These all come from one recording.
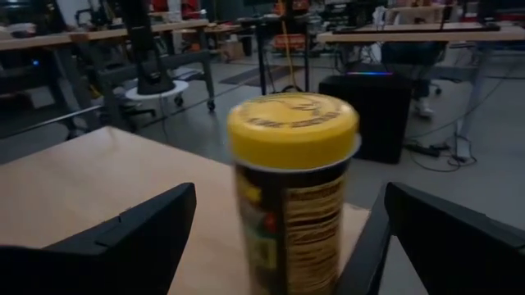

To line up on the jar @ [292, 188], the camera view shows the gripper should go up.
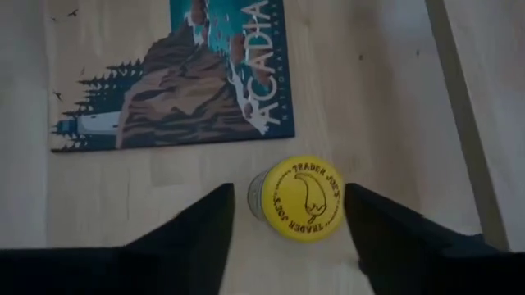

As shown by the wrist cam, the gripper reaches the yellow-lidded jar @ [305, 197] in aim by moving down.
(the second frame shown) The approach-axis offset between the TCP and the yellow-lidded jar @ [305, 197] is 2.8 cm.
